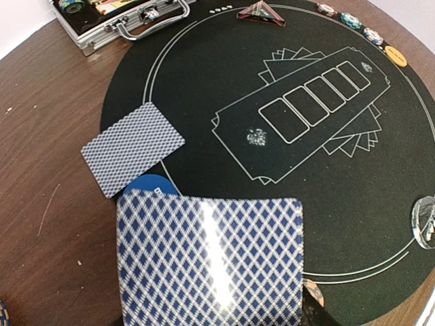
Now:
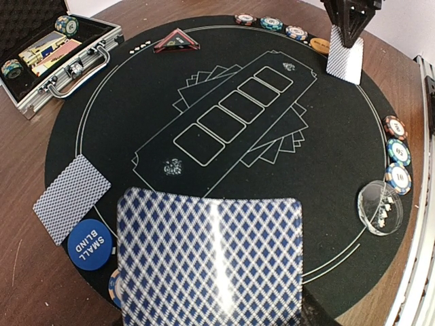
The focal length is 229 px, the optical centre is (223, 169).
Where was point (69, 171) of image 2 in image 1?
[134, 117]
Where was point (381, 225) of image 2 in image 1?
[428, 238]
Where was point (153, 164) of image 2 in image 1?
[236, 130]
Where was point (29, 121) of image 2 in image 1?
[86, 58]
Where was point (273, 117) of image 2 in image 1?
[353, 112]
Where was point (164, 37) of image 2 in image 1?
[248, 5]
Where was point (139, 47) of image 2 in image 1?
[220, 9]
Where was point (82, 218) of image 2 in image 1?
[145, 172]
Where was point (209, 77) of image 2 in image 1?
[294, 56]
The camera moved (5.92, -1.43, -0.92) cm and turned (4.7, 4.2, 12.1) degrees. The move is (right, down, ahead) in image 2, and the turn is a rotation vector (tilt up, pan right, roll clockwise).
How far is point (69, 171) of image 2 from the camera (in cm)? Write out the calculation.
Match in image 1: (134, 117)
Lens distortion: too large to triangulate
Depth by eye ≈ 21.0 cm
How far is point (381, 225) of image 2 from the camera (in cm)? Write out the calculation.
Match in image 1: (428, 238)
Lens distortion: too large to triangulate
Depth by eye ≈ 19.2 cm
